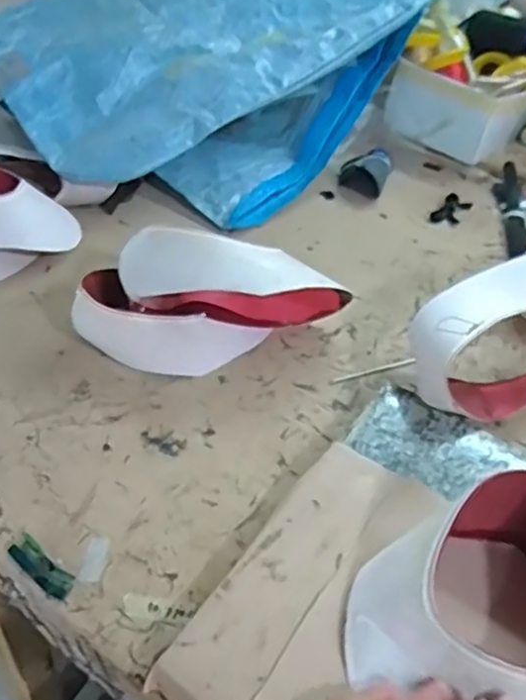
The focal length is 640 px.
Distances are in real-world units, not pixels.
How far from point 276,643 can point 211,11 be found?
29.56 inches

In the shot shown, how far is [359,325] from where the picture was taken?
0.643m

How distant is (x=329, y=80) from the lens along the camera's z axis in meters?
0.832

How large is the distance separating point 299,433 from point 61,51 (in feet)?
1.816

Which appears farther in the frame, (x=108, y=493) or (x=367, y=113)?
(x=367, y=113)

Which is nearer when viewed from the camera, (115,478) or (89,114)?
(115,478)

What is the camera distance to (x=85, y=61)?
76.3 centimetres

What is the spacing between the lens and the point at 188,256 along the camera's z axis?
1.805 ft

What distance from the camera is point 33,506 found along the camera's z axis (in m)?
0.480

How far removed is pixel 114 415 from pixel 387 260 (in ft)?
1.170

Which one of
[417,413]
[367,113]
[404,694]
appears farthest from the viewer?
[367,113]

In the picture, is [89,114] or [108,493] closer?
[108,493]

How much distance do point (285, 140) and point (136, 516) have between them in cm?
56.0

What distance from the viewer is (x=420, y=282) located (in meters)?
0.700

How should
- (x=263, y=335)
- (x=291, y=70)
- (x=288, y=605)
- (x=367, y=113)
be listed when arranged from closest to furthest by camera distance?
1. (x=288, y=605)
2. (x=263, y=335)
3. (x=291, y=70)
4. (x=367, y=113)

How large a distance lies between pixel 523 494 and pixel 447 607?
9.1 centimetres

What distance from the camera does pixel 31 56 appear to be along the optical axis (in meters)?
0.749

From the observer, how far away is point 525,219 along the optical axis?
78.2 centimetres

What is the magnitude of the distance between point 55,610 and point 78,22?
2.220 feet

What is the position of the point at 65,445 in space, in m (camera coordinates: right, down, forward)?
(-0.159, 0.076, 0.519)

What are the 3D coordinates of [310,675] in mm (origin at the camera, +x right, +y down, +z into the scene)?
(28, 193, 392)

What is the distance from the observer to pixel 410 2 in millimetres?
760

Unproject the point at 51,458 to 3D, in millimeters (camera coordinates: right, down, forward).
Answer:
(-168, 86, 509)
